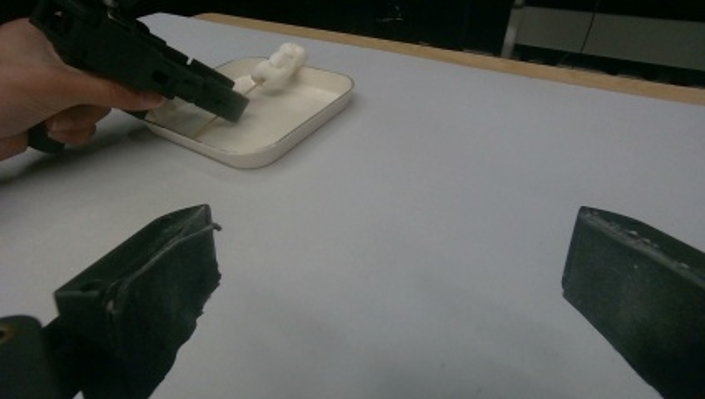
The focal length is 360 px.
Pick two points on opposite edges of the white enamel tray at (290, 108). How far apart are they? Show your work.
True size ≈ 14.0 cm
Edge pixels: (179, 143), (348, 99)
Apparent size = √((348 − 179)² + (143 − 99)²) = 175 px
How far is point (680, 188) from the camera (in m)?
0.23
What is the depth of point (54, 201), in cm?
24.1
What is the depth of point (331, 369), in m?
0.15
